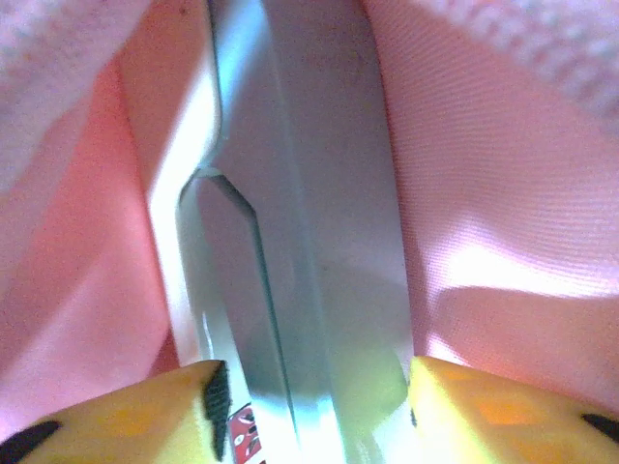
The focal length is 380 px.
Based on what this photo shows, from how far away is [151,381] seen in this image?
7.8cm

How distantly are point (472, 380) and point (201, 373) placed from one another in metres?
0.06

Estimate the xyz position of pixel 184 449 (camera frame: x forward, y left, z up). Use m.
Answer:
(0.064, 0.022, -0.037)

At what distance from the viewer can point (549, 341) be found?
71 mm

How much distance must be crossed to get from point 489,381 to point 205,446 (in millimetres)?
58

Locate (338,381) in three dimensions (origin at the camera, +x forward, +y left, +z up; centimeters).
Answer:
(8.5, -0.6, -3.4)

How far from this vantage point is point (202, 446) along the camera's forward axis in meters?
0.07

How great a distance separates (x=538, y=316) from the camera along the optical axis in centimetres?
7.2

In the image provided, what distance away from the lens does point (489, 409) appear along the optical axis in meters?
0.07

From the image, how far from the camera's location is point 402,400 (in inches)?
4.02

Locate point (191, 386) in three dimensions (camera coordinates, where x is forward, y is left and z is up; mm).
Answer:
(75, 24, -31)

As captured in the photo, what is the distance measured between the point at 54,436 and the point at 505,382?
80 mm

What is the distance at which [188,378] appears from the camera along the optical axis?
3.09 inches

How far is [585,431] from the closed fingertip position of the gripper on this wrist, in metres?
0.06

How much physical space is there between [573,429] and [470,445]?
16 mm

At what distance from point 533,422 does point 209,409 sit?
60 mm

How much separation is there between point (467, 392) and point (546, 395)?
0.01 metres

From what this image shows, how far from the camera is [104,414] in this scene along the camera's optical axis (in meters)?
0.07

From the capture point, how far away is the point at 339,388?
0.09 metres
